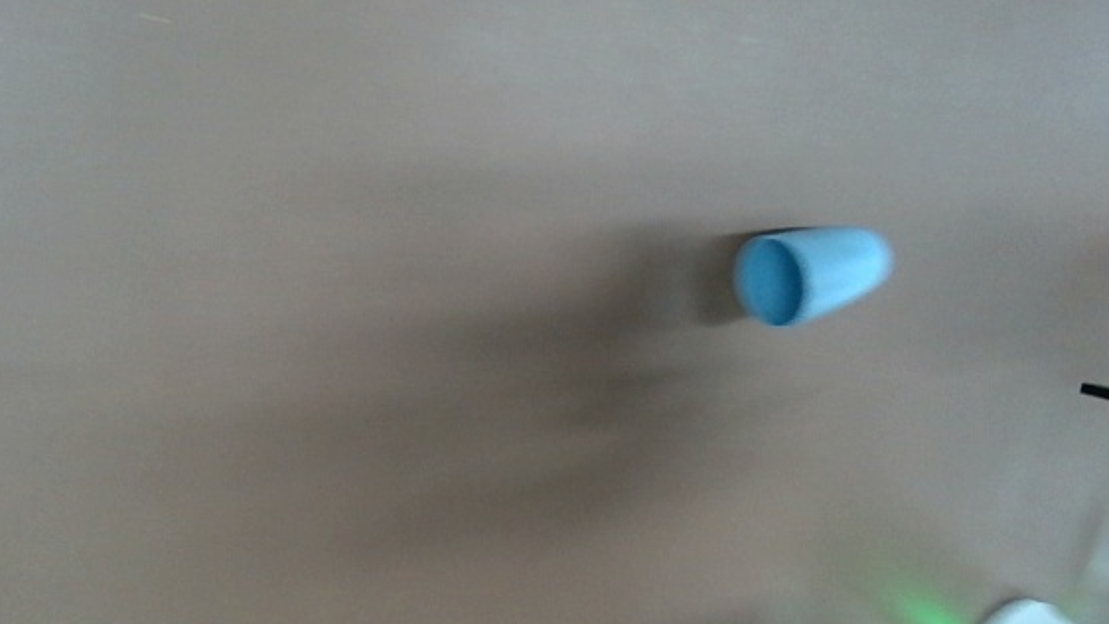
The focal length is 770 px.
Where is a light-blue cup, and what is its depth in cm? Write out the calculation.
Position in the image: (796, 273)
Opposite edges: (737, 286), (890, 260)
Size in the image = sqrt((890 - 737)**2 + (286 - 260)**2) = 155 px
Actual size ~ 13.8 cm
Distance = focal length * actual size / size in the image = 770 * 13.8 / 155 = 68.6 cm
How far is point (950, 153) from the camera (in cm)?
71.0
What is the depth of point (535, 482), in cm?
66.2
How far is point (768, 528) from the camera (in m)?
0.79
